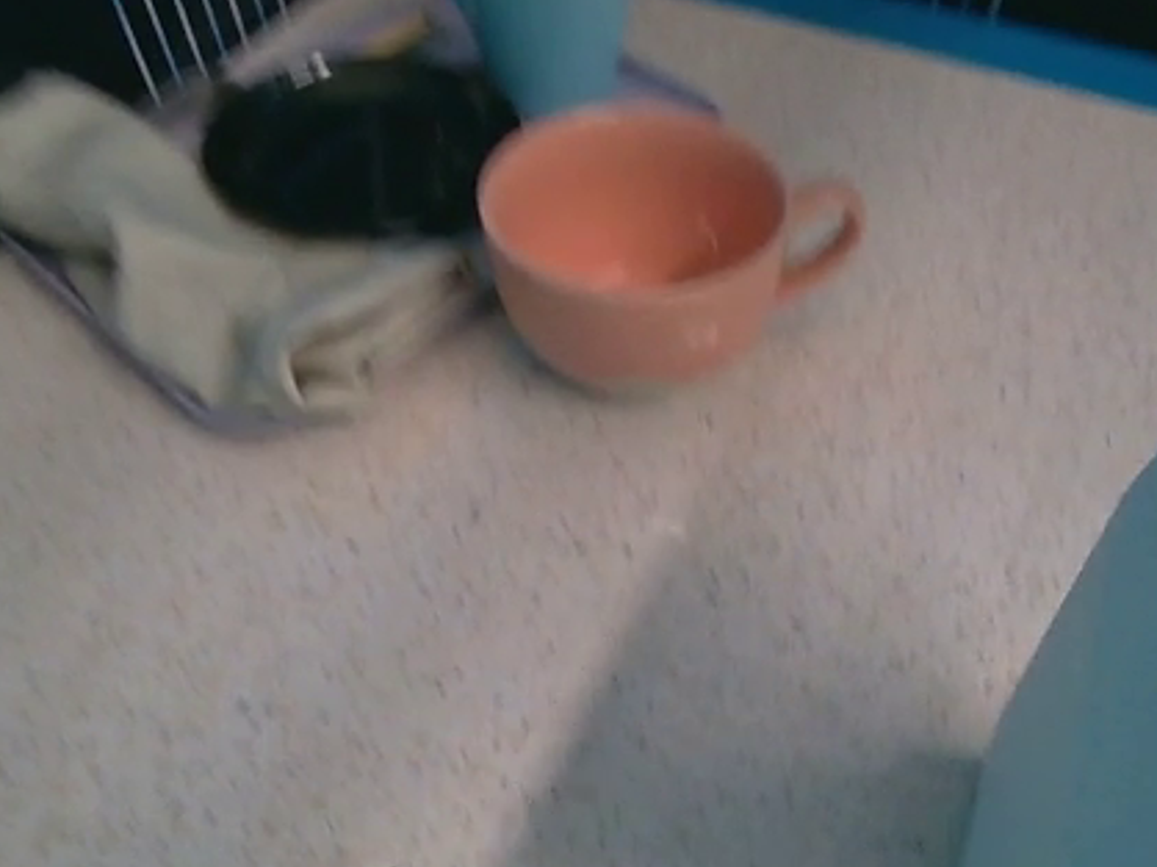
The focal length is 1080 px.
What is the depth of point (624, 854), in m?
0.333
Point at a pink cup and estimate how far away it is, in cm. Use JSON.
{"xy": [640, 231], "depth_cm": 45.7}
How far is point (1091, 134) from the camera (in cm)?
56.7
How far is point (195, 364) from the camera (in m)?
0.419
